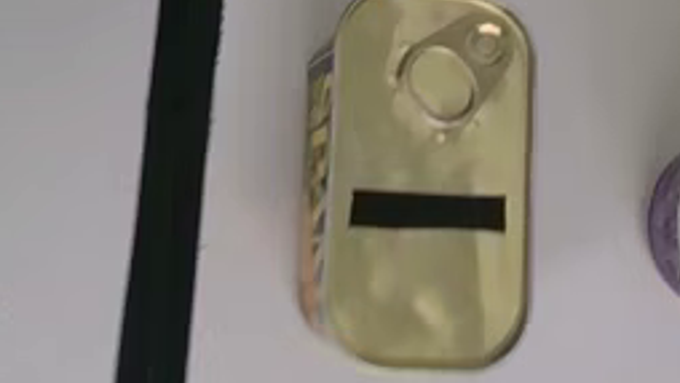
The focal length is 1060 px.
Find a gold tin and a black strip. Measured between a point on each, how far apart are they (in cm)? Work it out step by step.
Gold tin: pixel (413, 282), depth ≈ 27.1 cm
Black strip: pixel (394, 210), depth ≈ 27.1 cm
Offset in the image plane ≈ 1.9 cm
Depth offset = 27.1 - 27.1 = 0.0 cm
Total distance = sqrt(offset in the image plane^2 + depth offset^2) = sqrt(1.9^2 + 0.0^2) = 1.9 cm
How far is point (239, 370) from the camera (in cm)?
30.2
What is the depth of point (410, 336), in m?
0.269
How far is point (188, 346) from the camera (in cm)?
29.9
